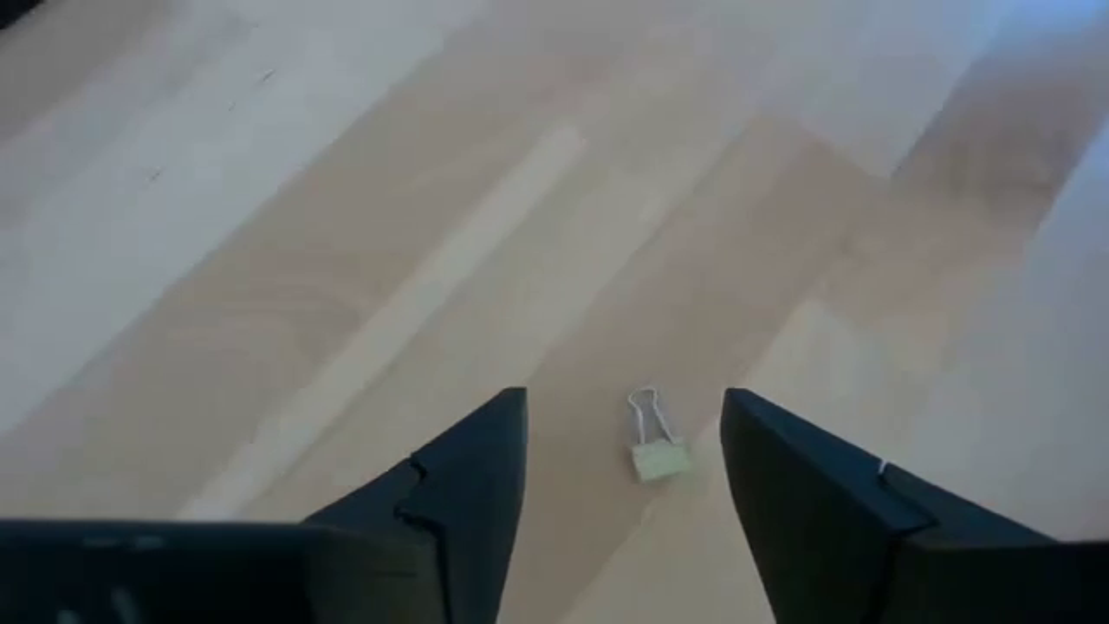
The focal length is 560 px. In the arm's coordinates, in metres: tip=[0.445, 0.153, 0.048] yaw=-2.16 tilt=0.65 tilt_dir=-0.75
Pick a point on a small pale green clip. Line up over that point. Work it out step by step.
Small pale green clip: pixel (654, 446)
Where the gripper would land: (576, 436)
Error right in the picture ≈ 0.022 m
Error up in the picture ≈ -0.002 m
Picture right, in the arm's axes = (cos(yaw), sin(yaw)) = (cos(-2.16), sin(-2.16)) = (-0.556, -0.831)
Picture up, in the arm's axes = (-sin(yaw), cos(yaw)) = (0.831, -0.556)
Move = error right × picture right + error up × picture up = 0.022 × (-0.556, -0.831) + (-0.002) × (0.831, -0.556) = (-0.014, -0.017) m
Goal = tip + move = (0.445, 0.153) + (-0.014, -0.017) = (0.431, 0.136) m
Distance to move = √((-0.014)² + (-0.017)²) = 0.022 m
Lined up before moving (within 0.02 m)? 0.022 ≥ 0.02, so no
